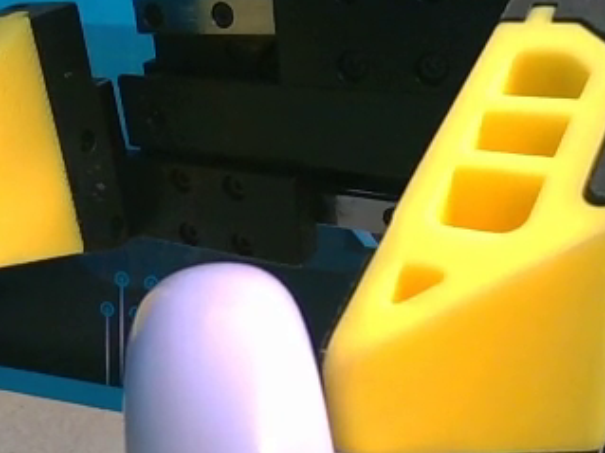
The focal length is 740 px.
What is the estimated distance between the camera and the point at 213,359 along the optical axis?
0.066 metres

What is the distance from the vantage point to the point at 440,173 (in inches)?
3.61

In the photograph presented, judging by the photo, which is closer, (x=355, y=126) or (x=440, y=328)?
(x=440, y=328)

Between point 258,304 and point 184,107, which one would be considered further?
point 184,107

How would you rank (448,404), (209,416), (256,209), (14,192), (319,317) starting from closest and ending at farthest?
(209,416) → (448,404) → (14,192) → (256,209) → (319,317)

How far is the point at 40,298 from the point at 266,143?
751 mm

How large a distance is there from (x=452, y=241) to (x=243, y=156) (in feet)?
0.319

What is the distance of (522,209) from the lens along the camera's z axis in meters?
0.090

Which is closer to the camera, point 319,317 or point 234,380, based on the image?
point 234,380

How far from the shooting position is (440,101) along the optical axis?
0.144m

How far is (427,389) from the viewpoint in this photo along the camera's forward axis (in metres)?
0.082

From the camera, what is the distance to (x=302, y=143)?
6.47 inches

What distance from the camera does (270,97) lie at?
164mm

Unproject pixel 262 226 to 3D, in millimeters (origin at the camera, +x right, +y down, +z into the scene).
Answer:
(-10, 0, 175)

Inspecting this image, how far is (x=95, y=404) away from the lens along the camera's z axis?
0.812 meters

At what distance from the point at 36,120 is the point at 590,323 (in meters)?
0.121

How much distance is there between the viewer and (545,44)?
0.341 ft

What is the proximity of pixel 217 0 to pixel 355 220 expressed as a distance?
0.192 ft

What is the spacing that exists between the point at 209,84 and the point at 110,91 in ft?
0.089

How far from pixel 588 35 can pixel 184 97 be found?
9.8 cm

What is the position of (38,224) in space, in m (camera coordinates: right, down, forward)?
(-0.059, 0.000, 0.161)

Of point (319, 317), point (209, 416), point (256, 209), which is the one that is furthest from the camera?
point (319, 317)

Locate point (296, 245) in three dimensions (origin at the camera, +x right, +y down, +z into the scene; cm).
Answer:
(-0.2, 0.4, 17.2)
